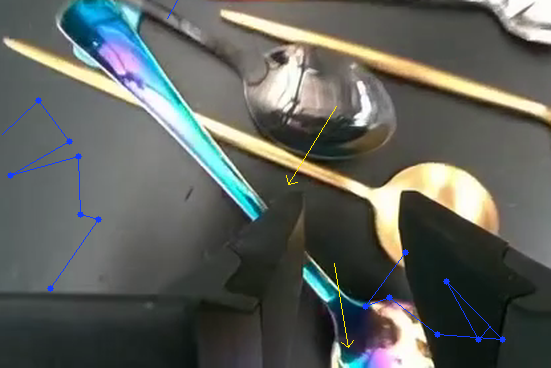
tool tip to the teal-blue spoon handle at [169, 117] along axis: 4.0 centimetres
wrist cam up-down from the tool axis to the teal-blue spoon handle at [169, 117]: 1.1 centimetres up
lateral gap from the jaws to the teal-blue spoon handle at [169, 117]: 5.8 centimetres to the left
